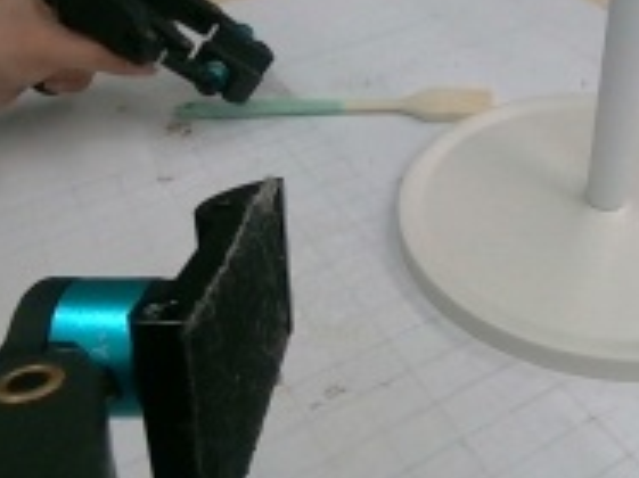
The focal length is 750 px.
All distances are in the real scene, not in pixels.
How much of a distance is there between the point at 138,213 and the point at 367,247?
0.13 metres

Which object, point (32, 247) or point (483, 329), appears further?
point (32, 247)

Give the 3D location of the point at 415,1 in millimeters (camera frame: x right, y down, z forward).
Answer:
(79, -195, 595)

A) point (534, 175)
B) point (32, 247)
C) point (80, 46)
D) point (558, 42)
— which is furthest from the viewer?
point (558, 42)

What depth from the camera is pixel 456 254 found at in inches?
13.49

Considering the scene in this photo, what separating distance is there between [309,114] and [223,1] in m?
0.25

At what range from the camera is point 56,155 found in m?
0.47

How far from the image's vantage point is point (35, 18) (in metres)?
0.43

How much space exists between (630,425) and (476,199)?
0.457ft

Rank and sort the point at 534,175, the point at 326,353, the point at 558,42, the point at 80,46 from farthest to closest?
the point at 558,42
the point at 80,46
the point at 534,175
the point at 326,353

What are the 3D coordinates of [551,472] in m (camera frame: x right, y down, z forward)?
(0.084, 0.085, 0.264)

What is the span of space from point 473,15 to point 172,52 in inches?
9.82

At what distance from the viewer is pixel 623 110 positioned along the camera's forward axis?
1.031 feet

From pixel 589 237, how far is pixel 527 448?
115 mm

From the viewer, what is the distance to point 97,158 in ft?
1.53

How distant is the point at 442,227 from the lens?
1.180 ft

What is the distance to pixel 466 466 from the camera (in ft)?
0.89

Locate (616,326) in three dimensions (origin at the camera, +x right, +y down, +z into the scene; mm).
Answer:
(123, 36, 296)

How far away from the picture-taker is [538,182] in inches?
14.82

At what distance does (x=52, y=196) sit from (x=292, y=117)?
5.76 inches

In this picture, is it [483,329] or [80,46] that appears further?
[80,46]

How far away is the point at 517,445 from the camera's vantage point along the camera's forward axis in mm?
274

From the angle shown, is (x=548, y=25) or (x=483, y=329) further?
(x=548, y=25)
